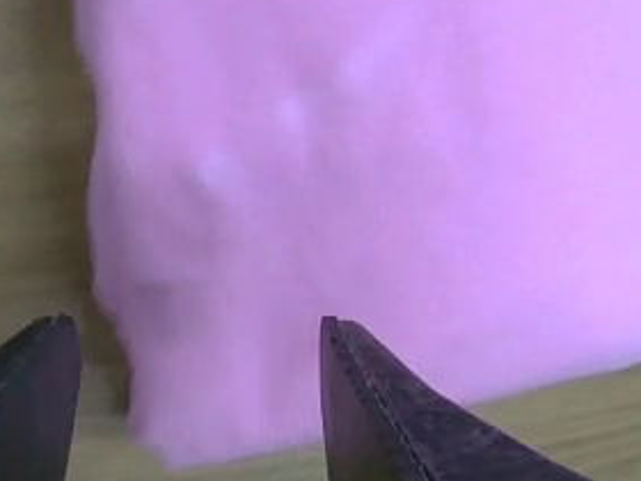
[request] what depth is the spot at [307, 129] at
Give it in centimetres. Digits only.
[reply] 20.4
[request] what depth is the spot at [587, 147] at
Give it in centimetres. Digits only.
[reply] 23.7
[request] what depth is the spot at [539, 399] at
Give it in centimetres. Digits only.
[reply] 25.6
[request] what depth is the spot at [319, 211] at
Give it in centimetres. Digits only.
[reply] 21.2
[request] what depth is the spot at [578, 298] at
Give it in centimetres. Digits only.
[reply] 25.0
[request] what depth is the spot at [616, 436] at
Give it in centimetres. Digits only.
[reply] 27.0
